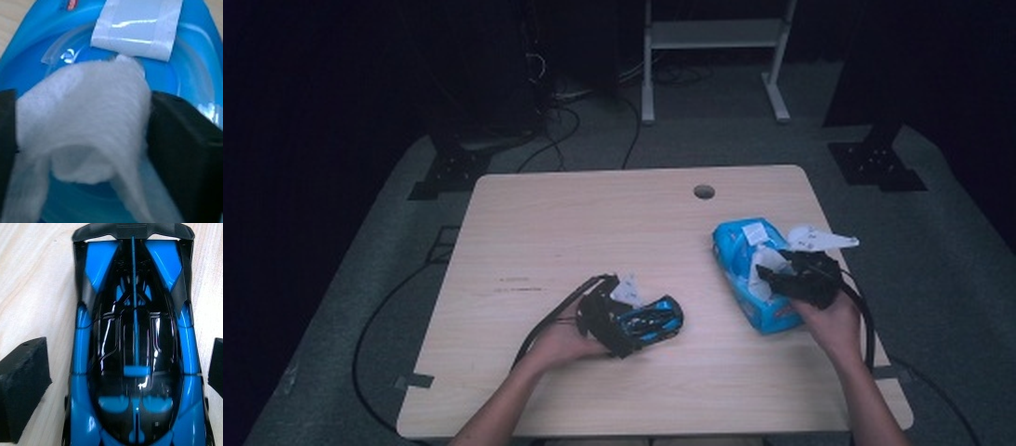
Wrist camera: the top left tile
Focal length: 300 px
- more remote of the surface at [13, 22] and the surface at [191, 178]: surface at [13, 22]
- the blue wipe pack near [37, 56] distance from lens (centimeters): 14.2
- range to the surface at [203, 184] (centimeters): 7.4
